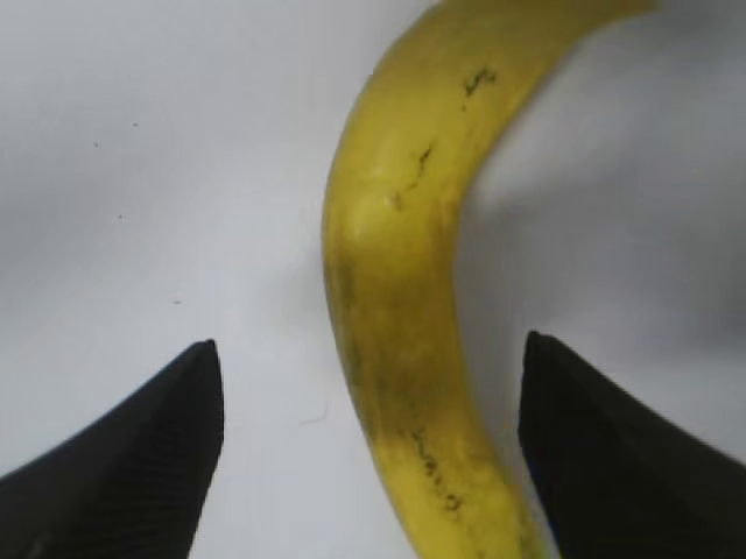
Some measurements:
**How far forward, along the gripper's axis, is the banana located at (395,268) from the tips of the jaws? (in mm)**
18

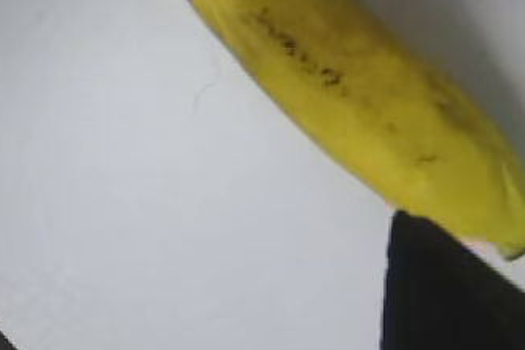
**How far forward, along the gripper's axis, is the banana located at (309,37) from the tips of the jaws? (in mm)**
78

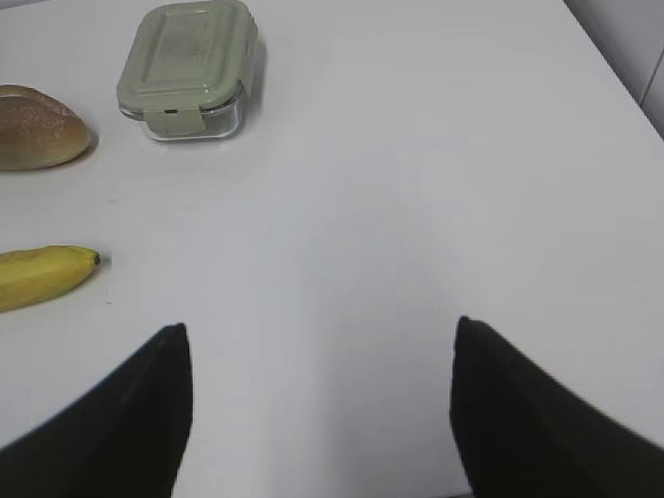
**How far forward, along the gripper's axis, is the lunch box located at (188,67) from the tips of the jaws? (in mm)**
370

